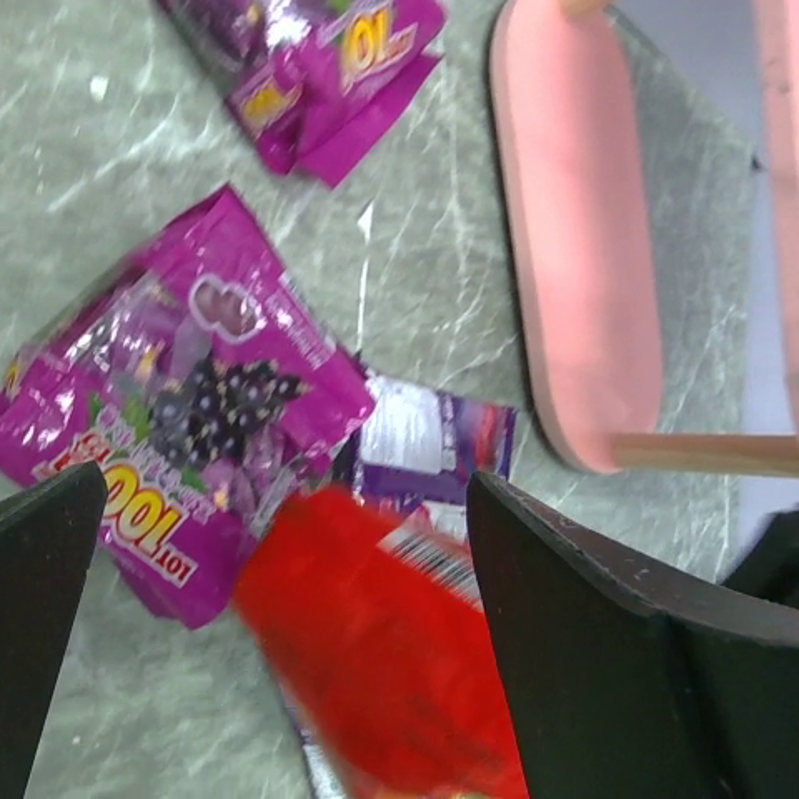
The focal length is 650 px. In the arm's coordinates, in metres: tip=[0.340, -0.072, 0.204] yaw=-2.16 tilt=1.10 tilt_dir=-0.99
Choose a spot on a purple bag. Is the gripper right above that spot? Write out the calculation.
Purple bag: at (188, 375)
Where the gripper would land: (48, 465)
Gap right in the picture ≈ 0.043 m
Gap up in the picture ≈ 0.041 m
Picture right, in the arm's axes = (cos(yaw), sin(yaw)) = (cos(-2.16), sin(-2.16)) = (-0.556, -0.831)
Picture up, in the arm's axes = (-sin(yaw), cos(yaw)) = (0.831, -0.556)
Move = gap right * picture right + gap up * picture up = 0.043 * (-0.556, -0.831) + 0.041 * (0.831, -0.556) = (0.010, -0.059) m
New position = tip + move = (0.340, -0.072) + (0.010, -0.059) = (0.350, -0.131) m
Length of the move = sqrt(0.010^2 + (-0.059)^2) = 0.060 m
Lined up (within 0.02 m)? 0.060 >= 0.02, so no
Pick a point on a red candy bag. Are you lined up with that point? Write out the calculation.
Red candy bag: at (360, 600)
Where the gripper would land: (48, 465)
Gap right in the picture ≈ 0.071 m
Gap up in the picture ≈ -0.044 m
Picture right, in the arm's axes = (cos(yaw), sin(yaw)) = (cos(-2.16), sin(-2.16)) = (-0.556, -0.831)
Picture up, in the arm's axes = (-sin(yaw), cos(yaw)) = (0.831, -0.556)
Move = gap right * picture right + gap up * picture up = 0.071 * (-0.556, -0.831) + (-0.044) * (0.831, -0.556) = (-0.076, -0.035) m
New position = tip + move = (0.340, -0.072) + (-0.076, -0.035) = (0.264, -0.107) m
Length of the move = sqrt((-0.076)^2 + (-0.035)^2) = 0.084 m
Lined up (within 0.02 m)? 0.084 >= 0.02, so no
